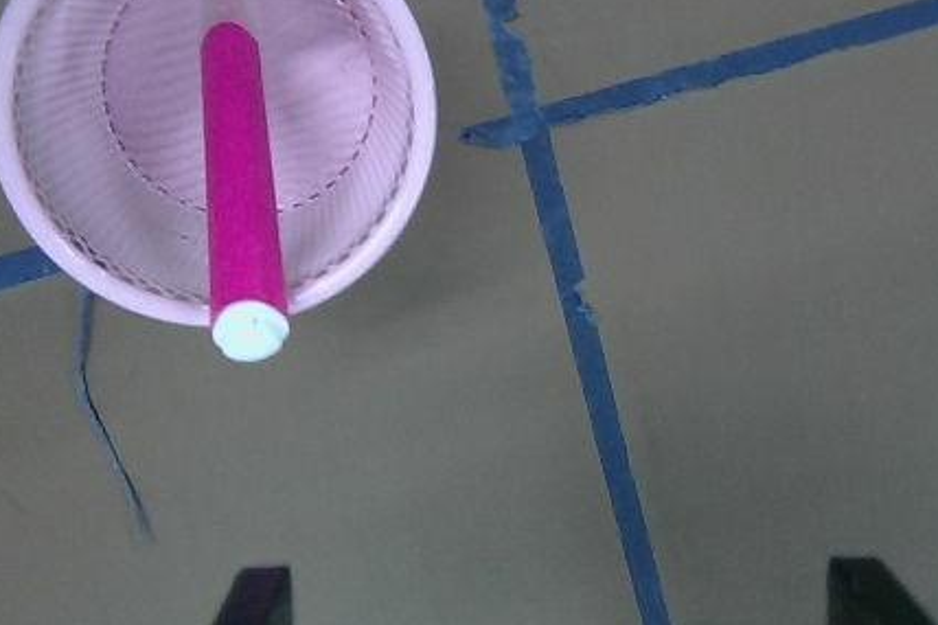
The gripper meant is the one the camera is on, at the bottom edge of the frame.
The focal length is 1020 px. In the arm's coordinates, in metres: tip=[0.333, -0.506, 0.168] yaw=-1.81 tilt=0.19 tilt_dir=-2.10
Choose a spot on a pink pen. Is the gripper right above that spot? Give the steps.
Pink pen: at (248, 308)
Going straight down, the gripper lands at: (421, 324)
Error right in the picture ≈ -0.047 m
Error up in the picture ≈ 0.036 m
Picture right, in the arm's axes = (cos(yaw), sin(yaw)) = (cos(-1.81), sin(-1.81)) = (-0.237, -0.972)
Picture up, in the arm's axes = (-sin(yaw), cos(yaw)) = (0.972, -0.237)
Move = error right × picture right + error up × picture up = -0.047 × (-0.237, -0.972) + 0.036 × (0.972, -0.237) = (0.046, 0.037) m
New position = tip + move = (0.333, -0.506) + (0.046, 0.037) = (0.379, -0.469) m
Distance to move = √(0.046² + 0.037²) = 0.059 m
Lined up (within 0.02 m)? 0.059 ≥ 0.02, so no
